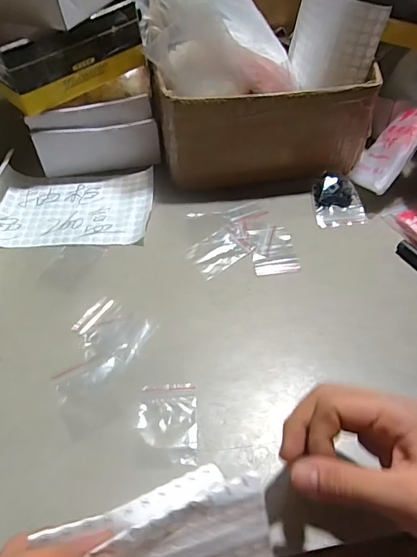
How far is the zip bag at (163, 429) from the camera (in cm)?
36.5
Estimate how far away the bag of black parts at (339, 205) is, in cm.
53.1
